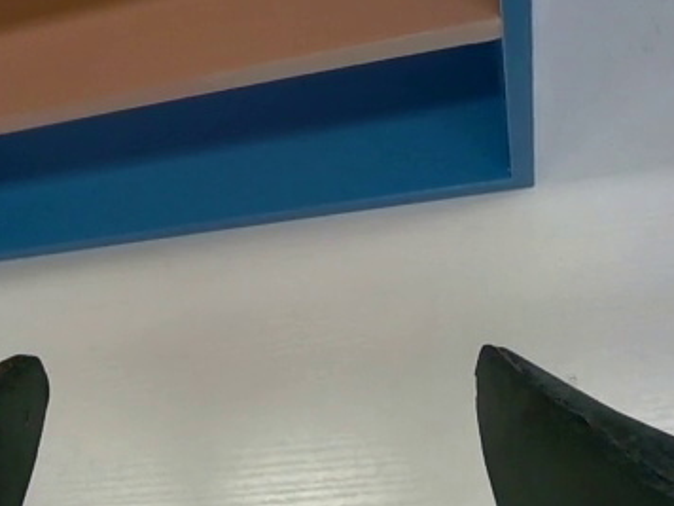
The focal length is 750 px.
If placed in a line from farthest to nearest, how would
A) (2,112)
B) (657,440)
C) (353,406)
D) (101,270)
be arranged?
1. (101,270)
2. (353,406)
3. (2,112)
4. (657,440)

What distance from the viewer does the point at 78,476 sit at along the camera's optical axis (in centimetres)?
41.4

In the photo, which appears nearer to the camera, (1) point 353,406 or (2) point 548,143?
(1) point 353,406

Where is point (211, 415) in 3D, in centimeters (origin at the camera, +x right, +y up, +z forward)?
(-7.0, -9.1, 41.1)

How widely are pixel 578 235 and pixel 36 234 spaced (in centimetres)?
33.4

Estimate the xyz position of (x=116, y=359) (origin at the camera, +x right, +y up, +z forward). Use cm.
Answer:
(-13.3, -6.4, 44.0)

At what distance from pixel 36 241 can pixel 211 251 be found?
122 millimetres

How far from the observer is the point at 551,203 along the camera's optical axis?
1.365 ft

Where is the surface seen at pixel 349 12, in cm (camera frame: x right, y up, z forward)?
(0.5, 10.1, 32.0)

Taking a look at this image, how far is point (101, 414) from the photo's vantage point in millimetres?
427

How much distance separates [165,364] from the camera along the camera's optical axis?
16.95 inches

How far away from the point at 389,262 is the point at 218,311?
0.340ft

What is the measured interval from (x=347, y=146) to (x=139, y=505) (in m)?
0.237

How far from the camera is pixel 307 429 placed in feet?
1.300

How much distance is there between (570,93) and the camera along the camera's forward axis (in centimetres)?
44.1

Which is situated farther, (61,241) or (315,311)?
(61,241)

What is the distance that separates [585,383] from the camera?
37.4 cm

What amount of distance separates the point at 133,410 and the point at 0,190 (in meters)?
0.194

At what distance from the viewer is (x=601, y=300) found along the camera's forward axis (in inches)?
15.31

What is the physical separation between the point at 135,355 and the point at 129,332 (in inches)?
0.61

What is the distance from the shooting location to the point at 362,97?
18.22 inches

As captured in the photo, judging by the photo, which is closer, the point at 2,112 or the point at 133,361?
the point at 2,112

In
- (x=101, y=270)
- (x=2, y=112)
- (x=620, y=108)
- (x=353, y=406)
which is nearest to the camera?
(x=2, y=112)
